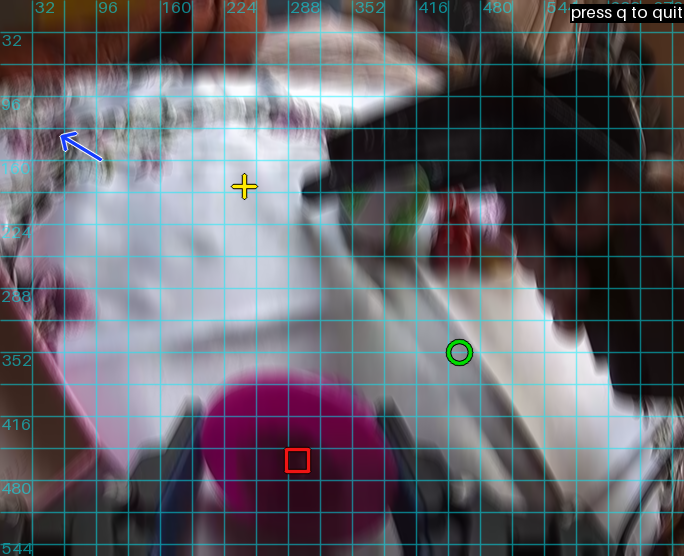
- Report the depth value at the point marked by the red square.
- From the look of it, the point marked by the red square is 8.7 cm from the camera.
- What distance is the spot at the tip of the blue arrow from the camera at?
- The scene depth at the spot at the tip of the blue arrow is 23.3 cm.
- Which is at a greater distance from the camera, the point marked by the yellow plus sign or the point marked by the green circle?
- Out of the point marked by the yellow plus sign and the point marked by the green circle, the one further from the camera is the point marked by the yellow plus sign.
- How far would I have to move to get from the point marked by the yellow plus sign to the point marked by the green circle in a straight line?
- In the real scene, the point marked by the yellow plus sign and the point marked by the green circle are separated by 16.0 cm, point to point.
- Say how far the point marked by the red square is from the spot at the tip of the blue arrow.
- Taking depth into account, the point marked by the red square and the spot at the tip of the blue arrow are 29.9 cm apart.
